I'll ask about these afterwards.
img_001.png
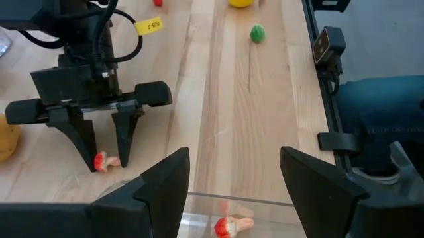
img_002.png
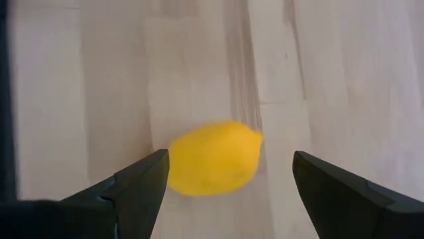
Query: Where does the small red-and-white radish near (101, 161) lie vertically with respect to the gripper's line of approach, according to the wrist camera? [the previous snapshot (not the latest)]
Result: 87 millimetres down
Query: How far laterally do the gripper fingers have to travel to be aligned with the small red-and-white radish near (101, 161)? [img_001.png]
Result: 155 millimetres to the left
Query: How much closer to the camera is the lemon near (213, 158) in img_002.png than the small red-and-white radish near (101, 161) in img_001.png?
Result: 135 millimetres
